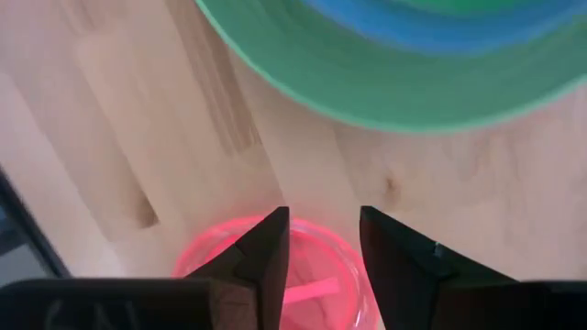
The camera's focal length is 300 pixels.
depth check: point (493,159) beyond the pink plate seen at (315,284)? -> nope
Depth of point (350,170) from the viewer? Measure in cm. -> approx. 20.4 cm
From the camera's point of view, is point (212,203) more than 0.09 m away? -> yep
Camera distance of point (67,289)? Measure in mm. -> approx. 35 mm
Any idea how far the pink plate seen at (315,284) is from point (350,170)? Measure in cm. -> approx. 9.5 cm
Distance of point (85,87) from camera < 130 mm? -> nope
